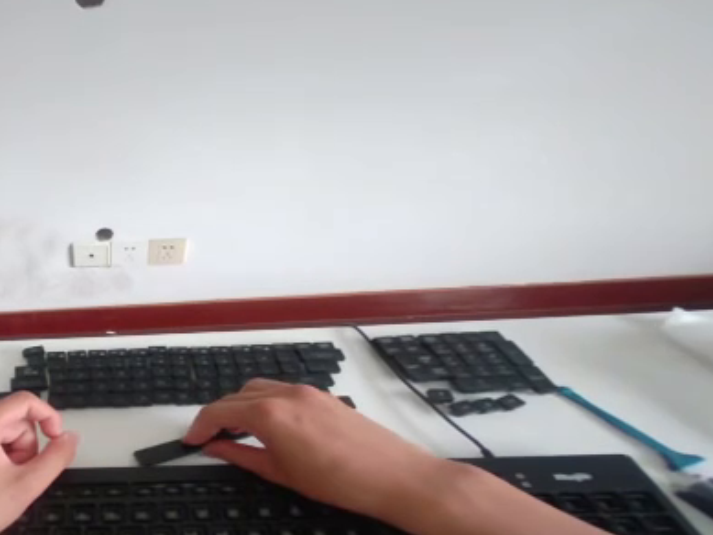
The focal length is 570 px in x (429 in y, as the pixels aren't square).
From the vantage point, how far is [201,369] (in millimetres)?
452

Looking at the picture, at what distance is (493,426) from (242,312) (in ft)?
3.835

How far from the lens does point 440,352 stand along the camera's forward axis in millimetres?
540

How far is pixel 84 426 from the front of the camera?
0.369 m

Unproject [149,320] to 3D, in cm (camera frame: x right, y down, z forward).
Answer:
(-49.8, 16.0, 148.4)

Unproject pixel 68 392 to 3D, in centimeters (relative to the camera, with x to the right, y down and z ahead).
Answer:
(-20.1, 11.8, 39.3)

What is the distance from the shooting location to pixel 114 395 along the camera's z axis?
1.327 feet

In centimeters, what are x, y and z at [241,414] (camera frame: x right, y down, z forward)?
(-5.7, 11.1, 33.8)

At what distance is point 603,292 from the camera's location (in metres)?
1.847

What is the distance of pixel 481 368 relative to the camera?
534 mm

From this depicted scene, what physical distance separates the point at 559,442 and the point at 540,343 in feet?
0.427

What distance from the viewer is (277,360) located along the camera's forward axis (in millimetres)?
484

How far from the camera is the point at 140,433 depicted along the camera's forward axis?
0.374m

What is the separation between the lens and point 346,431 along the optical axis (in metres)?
0.329
